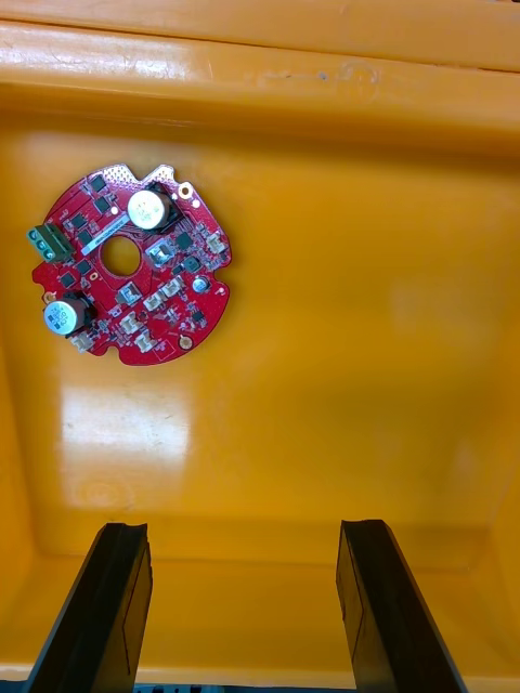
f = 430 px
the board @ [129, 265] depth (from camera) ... 200 mm
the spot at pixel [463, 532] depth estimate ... 280 mm
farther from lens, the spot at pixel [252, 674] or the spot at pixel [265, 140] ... the spot at pixel [252, 674]
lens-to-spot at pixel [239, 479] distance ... 260 mm
